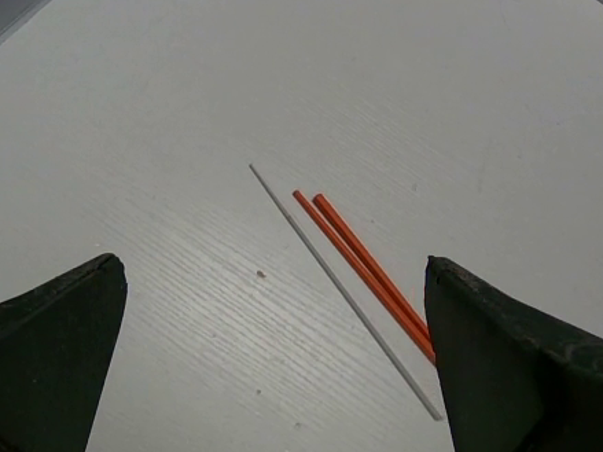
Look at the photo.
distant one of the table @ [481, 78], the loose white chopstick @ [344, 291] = table
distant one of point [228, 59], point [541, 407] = point [228, 59]
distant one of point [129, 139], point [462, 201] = point [462, 201]
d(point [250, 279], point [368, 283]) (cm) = 9
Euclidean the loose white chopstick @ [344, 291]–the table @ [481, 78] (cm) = 26
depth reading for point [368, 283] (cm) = 41
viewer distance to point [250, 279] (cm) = 38
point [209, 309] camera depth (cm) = 37
